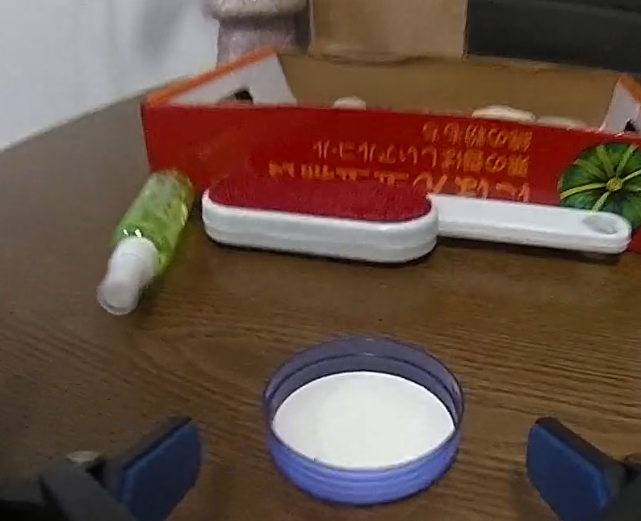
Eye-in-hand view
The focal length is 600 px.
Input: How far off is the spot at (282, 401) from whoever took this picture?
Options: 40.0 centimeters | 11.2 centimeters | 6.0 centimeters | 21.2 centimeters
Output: 21.2 centimeters
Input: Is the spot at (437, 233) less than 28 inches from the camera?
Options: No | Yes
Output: Yes
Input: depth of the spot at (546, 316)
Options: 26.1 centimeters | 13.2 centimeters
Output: 26.1 centimeters
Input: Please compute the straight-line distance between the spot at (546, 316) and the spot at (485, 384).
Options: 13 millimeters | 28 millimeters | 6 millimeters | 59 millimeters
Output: 59 millimeters
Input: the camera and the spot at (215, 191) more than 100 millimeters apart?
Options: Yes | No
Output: Yes
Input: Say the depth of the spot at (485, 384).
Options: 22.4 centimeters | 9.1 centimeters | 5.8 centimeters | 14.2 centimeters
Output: 22.4 centimeters
